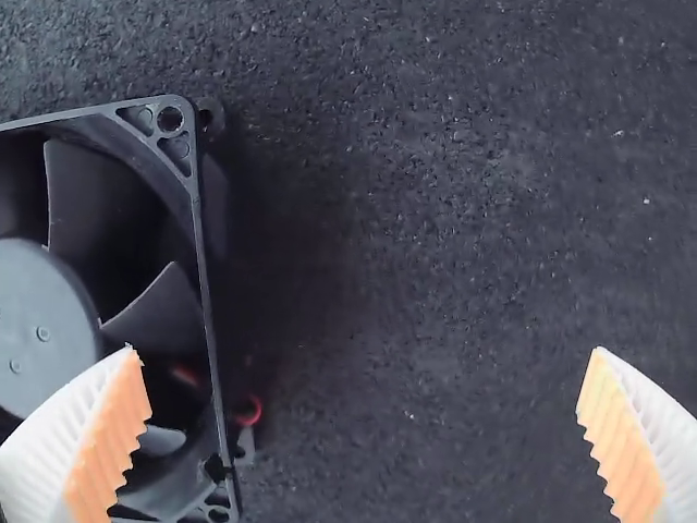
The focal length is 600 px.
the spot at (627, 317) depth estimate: 14.5 cm
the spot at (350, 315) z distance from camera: 14.3 cm
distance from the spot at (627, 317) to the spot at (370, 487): 8.4 cm
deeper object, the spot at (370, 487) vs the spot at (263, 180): the spot at (370, 487)
